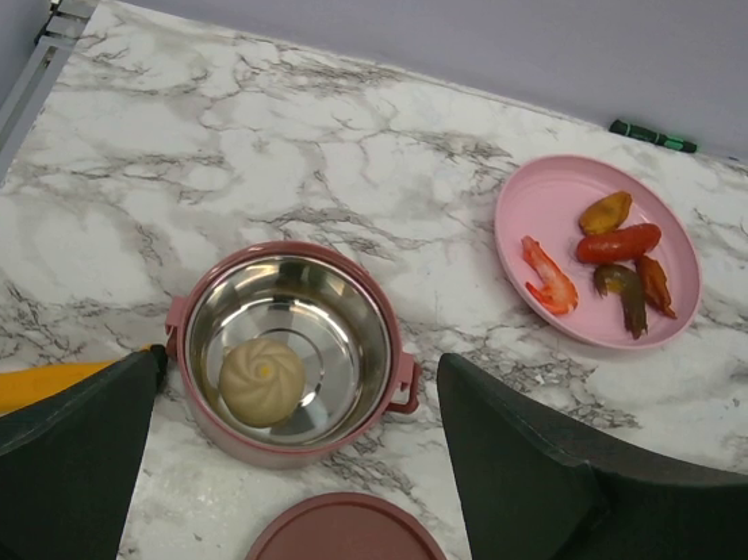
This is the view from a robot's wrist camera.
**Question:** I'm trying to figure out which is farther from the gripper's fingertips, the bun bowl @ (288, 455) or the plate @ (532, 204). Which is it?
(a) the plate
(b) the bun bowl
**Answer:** a

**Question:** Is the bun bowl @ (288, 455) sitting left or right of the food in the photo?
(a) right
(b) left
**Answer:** b

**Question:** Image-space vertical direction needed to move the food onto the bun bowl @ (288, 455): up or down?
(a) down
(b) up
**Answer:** a

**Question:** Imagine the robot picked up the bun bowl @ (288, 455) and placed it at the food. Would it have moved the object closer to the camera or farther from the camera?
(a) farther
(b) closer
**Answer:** a

